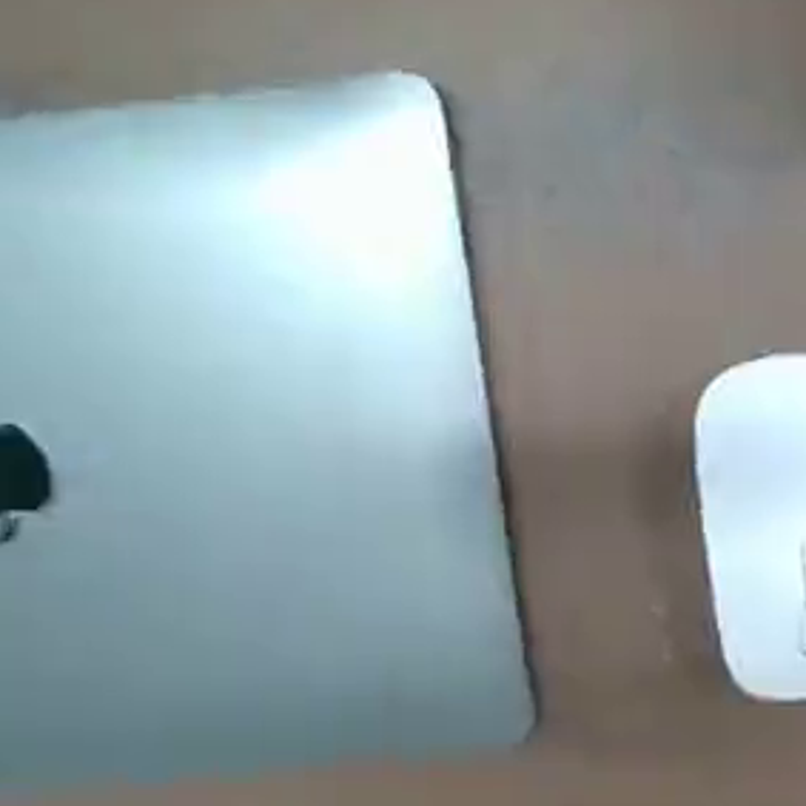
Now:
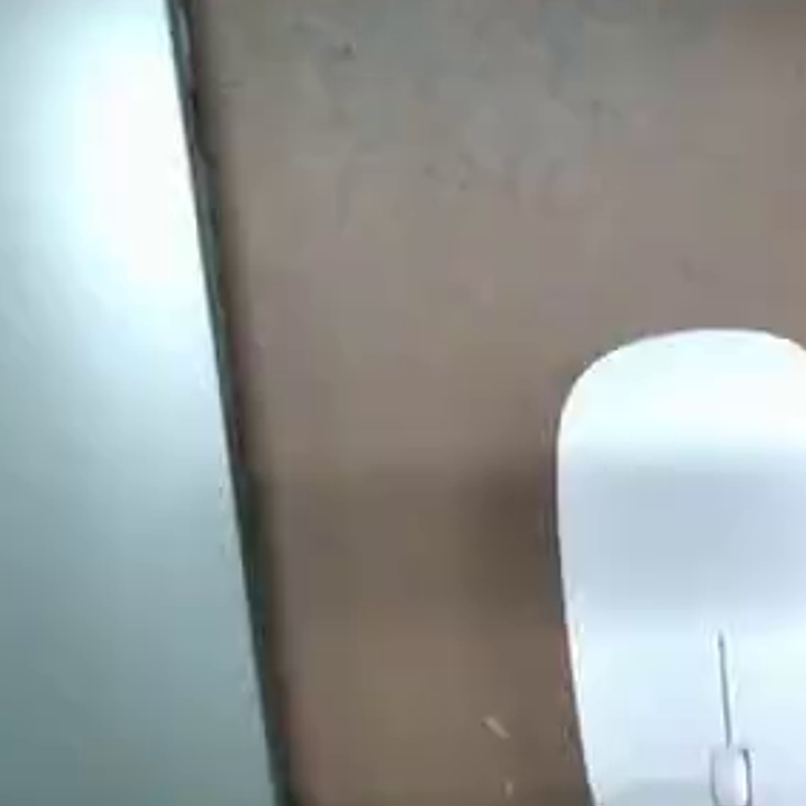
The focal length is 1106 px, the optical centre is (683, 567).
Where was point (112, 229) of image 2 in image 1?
[419, 312]
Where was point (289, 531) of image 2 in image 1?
[526, 492]
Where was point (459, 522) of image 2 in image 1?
[633, 481]
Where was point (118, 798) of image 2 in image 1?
[426, 665]
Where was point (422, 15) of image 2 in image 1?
[601, 168]
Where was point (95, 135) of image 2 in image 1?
[408, 256]
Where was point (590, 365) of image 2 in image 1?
[714, 380]
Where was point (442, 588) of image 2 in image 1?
[623, 523]
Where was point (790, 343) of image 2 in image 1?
out of view
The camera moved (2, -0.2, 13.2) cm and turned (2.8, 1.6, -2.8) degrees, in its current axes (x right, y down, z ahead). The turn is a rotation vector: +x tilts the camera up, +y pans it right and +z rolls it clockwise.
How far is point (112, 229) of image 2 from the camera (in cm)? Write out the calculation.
In image 1: (419, 312)
Lens distortion: small
Without the rotation = (419, 312) rotated by (-2.8, -1.6, 2.8) degrees = (400, 354)
Parallax in x = 400 - 112 = 288 px
Pixels from centre = 400 - 683 = -283 px
Depth = (focal length · move right - pixels from centre · move ahead) / parallax = (1106 · 2 - (-283) · 13.2) / 288 = (2212 - (-3735.6)) / 288 = 5947.6 / 288 = 20.7 cm
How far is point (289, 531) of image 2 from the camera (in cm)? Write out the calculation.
In image 1: (526, 492)
Lens distortion: small
Without the rotation = (526, 492) rotated by (-2.8, -1.6, 2.8) degrees = (497, 538)
Parallax in x = 497 - 289 = 208 px
Pixels from centre = 497 - 683 = -186 px
Depth = (focal length · move right - pixels from centre · move ahead) / parallax = (1106 · 2 - (-186) · 13.2) / 208 = (2212 - (-2455.2)) / 208 = 4667.2 / 208 = 22.4 cm
